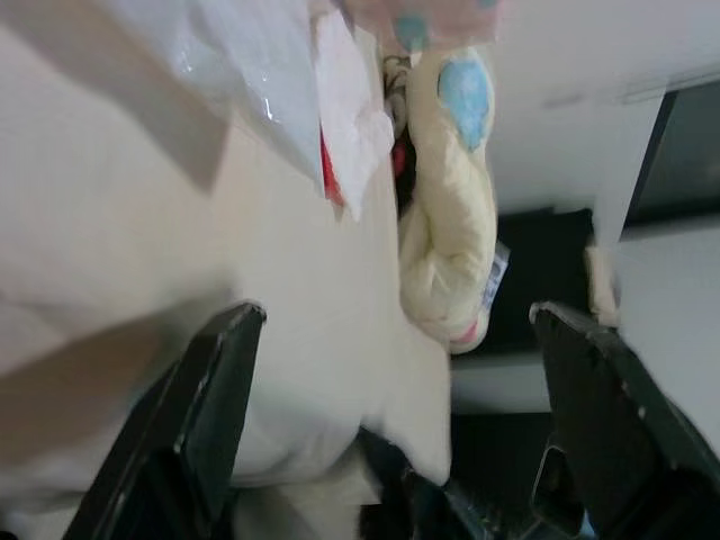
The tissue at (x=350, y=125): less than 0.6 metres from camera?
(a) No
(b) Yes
b
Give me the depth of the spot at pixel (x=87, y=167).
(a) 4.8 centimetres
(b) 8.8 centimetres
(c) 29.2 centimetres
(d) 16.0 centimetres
b
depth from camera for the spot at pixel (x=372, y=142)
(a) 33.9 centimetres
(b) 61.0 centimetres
a
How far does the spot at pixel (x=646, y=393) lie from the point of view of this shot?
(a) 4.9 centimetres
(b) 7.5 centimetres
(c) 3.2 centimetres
b
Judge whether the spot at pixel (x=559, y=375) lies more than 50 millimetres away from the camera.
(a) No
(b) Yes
b
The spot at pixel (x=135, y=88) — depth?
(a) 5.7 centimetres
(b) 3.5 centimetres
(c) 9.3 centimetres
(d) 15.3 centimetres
c
